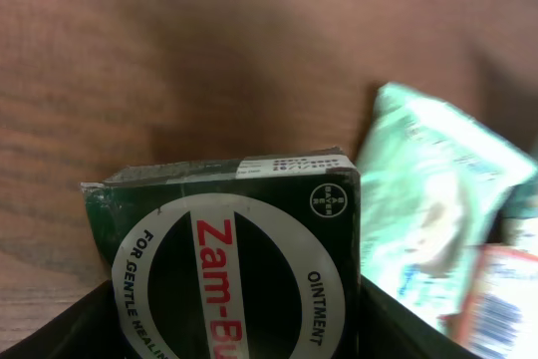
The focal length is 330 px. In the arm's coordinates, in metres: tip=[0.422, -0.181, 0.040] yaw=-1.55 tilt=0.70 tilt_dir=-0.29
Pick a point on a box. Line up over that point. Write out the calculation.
Box: pixel (227, 234)
Going straight down, the gripper lands at: (228, 294)
Gap right in the image ≈ -0.006 m
Gap up in the image ≈ 0.017 m
Image right, in the arm's axes = (cos(yaw), sin(yaw)) = (cos(-1.55), sin(-1.55)) = (0.021, -1.000)
Image up, in the arm's axes = (-sin(yaw), cos(yaw)) = (1.000, 0.021)
Move = gap right * image right + gap up * image up = -0.006 * (0.021, -1.000) + 0.017 * (1.000, 0.021) = (0.017, 0.006) m
New position = tip + move = (0.422, -0.181) + (0.017, 0.006) = (0.439, -0.175) m
Distance to move = sqrt(0.017^2 + 0.006^2) = 0.018 m
Lined up before moving (within 0.02 m)? 0.018 < 0.02, so yes
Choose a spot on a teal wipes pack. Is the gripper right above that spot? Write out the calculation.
Teal wipes pack: pixel (440, 168)
Going straight down, the gripper lands at: (228, 294)
Gap right in the image ≈ 0.099 m
Gap up in the image ≈ 0.048 m
Image right, in the arm's axes = (cos(yaw), sin(yaw)) = (cos(-1.55), sin(-1.55)) = (0.021, -1.000)
Image up, in the arm's axes = (-sin(yaw), cos(yaw)) = (1.000, 0.021)
Move = gap right * image right + gap up * image up = 0.099 * (0.021, -1.000) + 0.048 * (1.000, 0.021) = (0.050, -0.098) m
New position = tip + move = (0.422, -0.181) + (0.050, -0.098) = (0.472, -0.279) m
Distance to move = sqrt(0.050^2 + (-0.098)^2) = 0.110 m
Lined up (within 0.02 m)? 0.110 >= 0.02, so no
